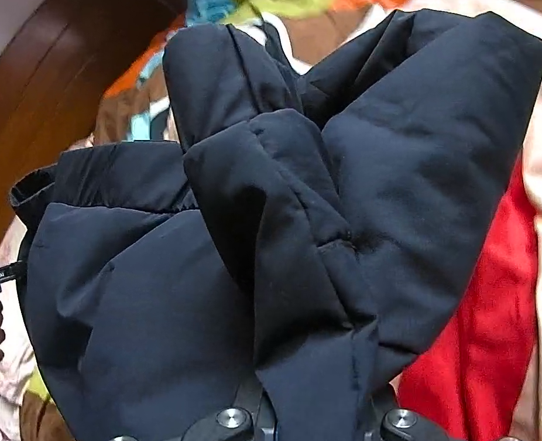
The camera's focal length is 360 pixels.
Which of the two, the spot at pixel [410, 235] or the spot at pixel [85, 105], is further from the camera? the spot at pixel [85, 105]
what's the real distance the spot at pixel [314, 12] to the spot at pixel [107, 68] approx. 108.3 cm
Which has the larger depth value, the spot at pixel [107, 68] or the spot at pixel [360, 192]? the spot at pixel [107, 68]
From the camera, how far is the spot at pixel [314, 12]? approx. 50.8 cm
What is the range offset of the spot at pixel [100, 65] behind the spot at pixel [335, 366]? approx. 115.2 cm
